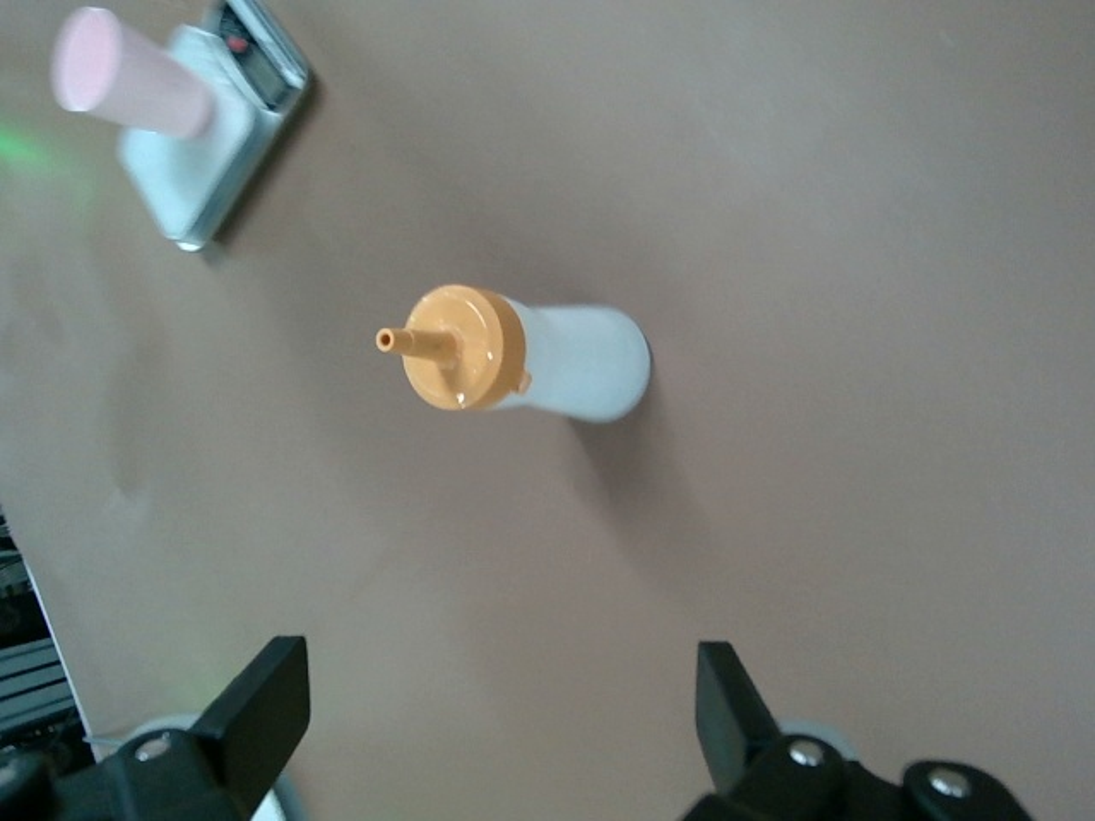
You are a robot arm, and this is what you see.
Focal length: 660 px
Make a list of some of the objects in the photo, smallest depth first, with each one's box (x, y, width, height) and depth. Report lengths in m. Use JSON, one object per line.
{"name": "white squeeze bottle", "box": [376, 286, 274, 136], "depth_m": 0.275}
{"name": "pink cup", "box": [51, 7, 163, 132], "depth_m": 0.491}
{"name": "silver digital scale", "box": [118, 0, 193, 251], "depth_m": 0.557}

